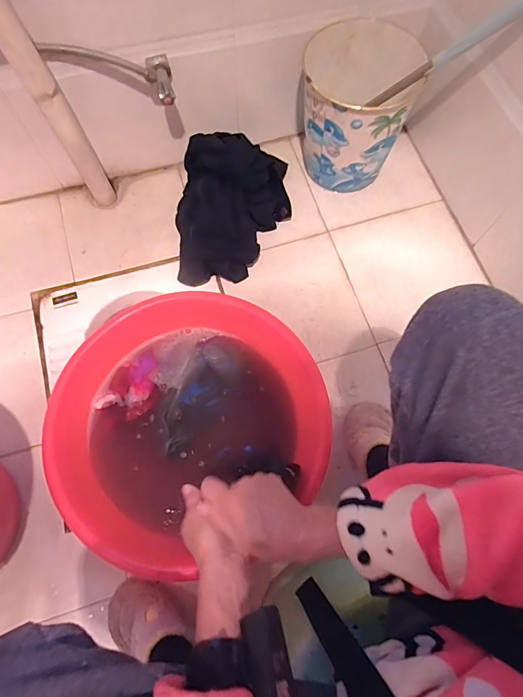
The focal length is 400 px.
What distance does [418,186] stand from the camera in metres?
1.03

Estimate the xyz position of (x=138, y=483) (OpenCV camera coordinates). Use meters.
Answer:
(-0.225, 0.246, 0.726)

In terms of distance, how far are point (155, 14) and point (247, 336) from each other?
62.0 centimetres

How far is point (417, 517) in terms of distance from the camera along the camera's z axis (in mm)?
323

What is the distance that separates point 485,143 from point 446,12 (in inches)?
11.79

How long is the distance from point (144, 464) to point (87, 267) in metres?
0.50

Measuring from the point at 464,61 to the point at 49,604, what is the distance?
1317 millimetres

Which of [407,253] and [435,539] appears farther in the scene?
[407,253]

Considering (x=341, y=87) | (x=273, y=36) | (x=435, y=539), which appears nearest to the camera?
(x=435, y=539)

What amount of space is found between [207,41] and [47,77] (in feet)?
1.05

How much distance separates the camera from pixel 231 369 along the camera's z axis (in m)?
0.79

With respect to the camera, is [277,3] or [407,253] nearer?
[277,3]

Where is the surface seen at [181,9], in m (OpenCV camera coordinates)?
(-0.149, -0.636, 0.744)

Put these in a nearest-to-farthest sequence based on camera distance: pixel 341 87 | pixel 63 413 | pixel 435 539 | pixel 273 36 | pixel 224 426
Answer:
pixel 435 539
pixel 63 413
pixel 224 426
pixel 273 36
pixel 341 87

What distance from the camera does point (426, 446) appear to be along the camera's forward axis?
0.38 metres

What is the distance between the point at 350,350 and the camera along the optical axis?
0.87 meters

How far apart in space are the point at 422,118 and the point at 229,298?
2.355ft

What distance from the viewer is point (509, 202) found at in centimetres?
81.5

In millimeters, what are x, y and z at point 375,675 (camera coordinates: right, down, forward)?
(100, 286, 346)

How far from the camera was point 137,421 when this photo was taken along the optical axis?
0.76m

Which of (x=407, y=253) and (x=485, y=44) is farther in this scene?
(x=407, y=253)

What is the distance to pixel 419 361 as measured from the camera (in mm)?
377

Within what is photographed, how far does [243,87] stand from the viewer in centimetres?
91.1
